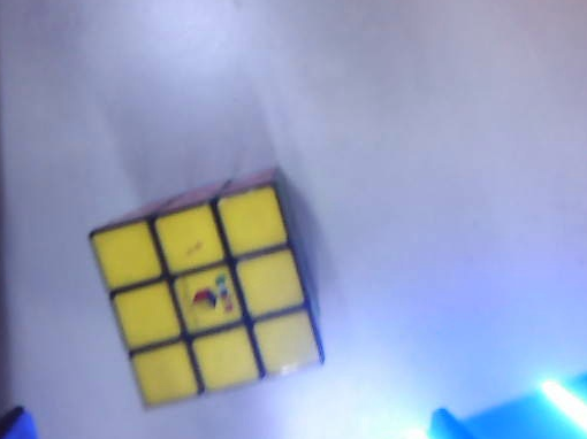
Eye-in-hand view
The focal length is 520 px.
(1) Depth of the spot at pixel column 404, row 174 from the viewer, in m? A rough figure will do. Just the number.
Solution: 0.21
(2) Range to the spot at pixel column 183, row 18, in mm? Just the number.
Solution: 198
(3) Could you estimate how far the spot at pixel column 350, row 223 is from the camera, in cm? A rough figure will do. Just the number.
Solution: 21
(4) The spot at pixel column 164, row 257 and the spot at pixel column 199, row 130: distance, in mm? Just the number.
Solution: 68
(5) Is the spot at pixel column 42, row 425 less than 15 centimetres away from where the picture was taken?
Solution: No.
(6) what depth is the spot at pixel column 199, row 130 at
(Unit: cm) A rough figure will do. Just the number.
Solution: 20
